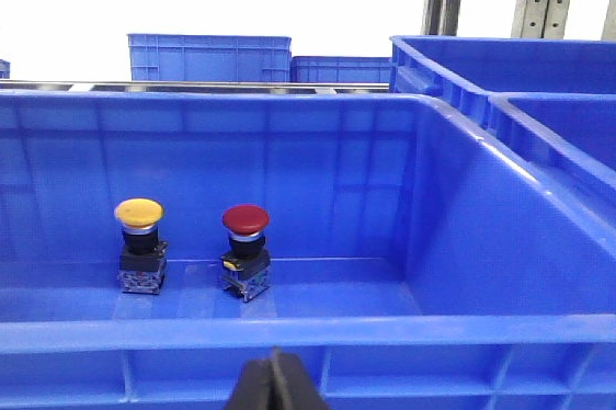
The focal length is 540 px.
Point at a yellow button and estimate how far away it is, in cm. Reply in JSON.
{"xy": [139, 213], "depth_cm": 42.1}
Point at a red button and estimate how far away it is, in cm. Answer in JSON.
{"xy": [244, 219], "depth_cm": 42.0}
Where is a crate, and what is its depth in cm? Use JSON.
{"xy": [161, 57], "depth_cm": 109.9}
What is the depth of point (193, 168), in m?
0.451
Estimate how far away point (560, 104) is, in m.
0.482
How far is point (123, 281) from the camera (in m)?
0.446
